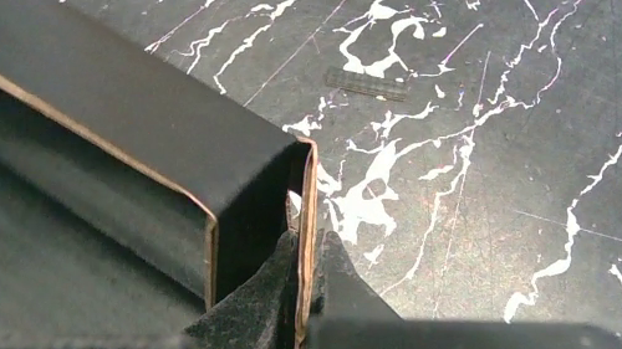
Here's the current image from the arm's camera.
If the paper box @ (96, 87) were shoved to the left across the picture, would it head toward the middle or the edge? The edge
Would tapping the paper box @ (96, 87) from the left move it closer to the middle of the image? Yes
